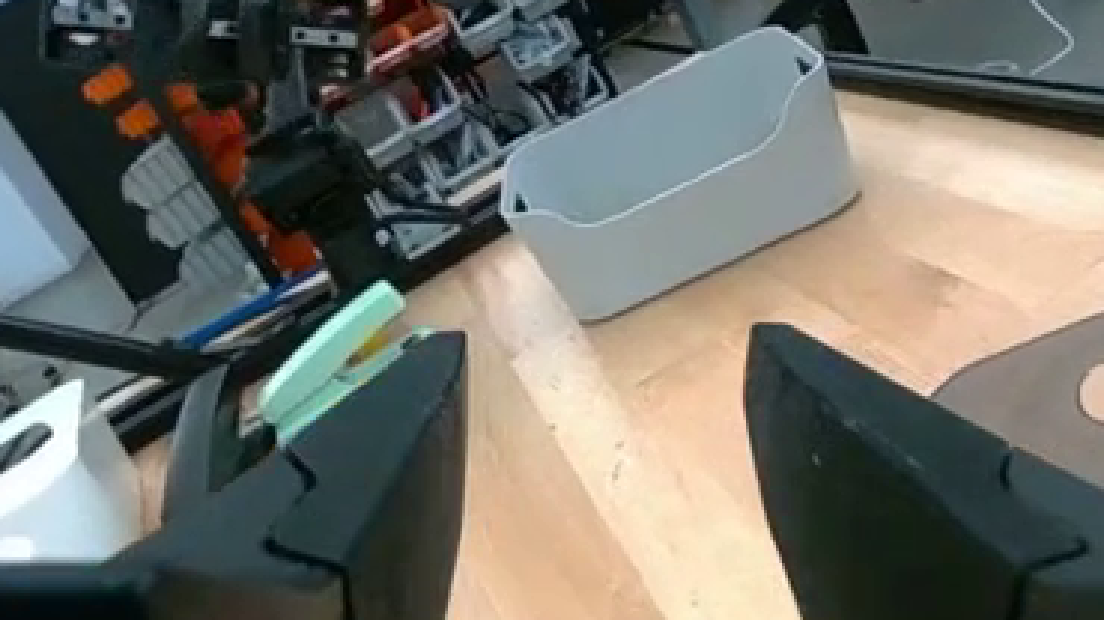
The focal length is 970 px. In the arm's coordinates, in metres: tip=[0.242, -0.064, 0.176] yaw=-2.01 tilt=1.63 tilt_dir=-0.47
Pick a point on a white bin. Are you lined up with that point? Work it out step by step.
White bin: pixel (756, 165)
Where the gripper would land if lowered vertically: below the picture
Offset right in the picture: about 0.067 m
Offset up in the picture: about 0.395 m
Picture right, in the arm's axes = (cos(yaw), sin(yaw)) = (cos(-2.01), sin(-2.01)) = (-0.425, -0.905)
Picture up, in the arm's axes = (-sin(yaw), cos(yaw)) = (0.905, -0.425)
Move = offset right * picture right + offset up * picture up = 0.067 * (-0.425, -0.905) + 0.395 * (0.905, -0.425) = (0.329, -0.229) m
Target = tip + move = (0.242, -0.064) + (0.329, -0.229) = (0.571, -0.293) m
Length of the move = sqrt(0.329^2 + (-0.229)^2) = 0.401 m
Lined up (within 0.02 m)? 0.401 >= 0.02, so no
